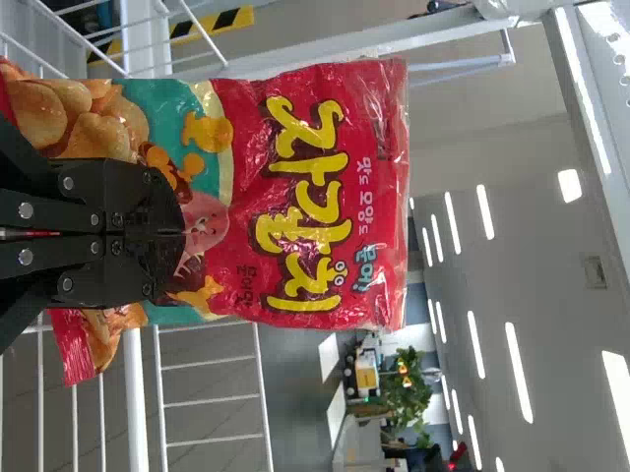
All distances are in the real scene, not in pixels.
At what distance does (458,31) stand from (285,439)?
3923 mm

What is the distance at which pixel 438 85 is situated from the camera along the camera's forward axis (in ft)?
4.248

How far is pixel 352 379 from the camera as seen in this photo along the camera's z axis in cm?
775.6

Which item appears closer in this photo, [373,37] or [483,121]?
[373,37]

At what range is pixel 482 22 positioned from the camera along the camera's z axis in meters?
0.280

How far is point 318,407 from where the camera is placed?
200.86 inches

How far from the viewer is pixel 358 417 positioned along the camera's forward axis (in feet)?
24.314

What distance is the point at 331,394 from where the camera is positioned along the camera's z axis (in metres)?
6.087

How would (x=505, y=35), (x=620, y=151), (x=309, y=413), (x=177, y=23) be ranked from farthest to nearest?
(x=309, y=413), (x=177, y=23), (x=505, y=35), (x=620, y=151)

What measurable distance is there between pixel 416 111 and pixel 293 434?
3.573m

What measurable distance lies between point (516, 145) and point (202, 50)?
4.115 feet

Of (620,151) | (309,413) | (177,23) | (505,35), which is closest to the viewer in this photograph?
(620,151)

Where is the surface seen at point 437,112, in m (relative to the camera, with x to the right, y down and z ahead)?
(0.413, -0.402, 1.292)

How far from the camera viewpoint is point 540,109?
4.036ft

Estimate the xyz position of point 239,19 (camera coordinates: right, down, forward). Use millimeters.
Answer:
(-290, -831, 1494)

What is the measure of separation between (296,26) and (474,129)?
2.482 feet

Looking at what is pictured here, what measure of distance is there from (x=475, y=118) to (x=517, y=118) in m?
0.127

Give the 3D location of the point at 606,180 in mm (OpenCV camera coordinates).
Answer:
(190, -34, 249)

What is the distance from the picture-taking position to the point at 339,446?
5772mm

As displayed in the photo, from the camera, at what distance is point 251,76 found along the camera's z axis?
0.305m

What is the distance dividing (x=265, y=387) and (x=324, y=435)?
2296 millimetres

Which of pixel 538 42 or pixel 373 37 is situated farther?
pixel 538 42

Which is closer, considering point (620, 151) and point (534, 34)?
point (620, 151)
